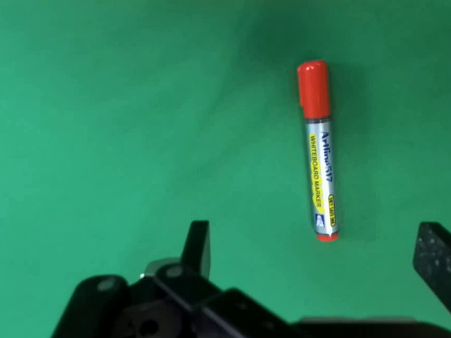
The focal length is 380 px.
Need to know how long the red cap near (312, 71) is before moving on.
1.5 inches
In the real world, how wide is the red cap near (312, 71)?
0.8 inches
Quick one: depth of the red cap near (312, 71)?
9.9 inches
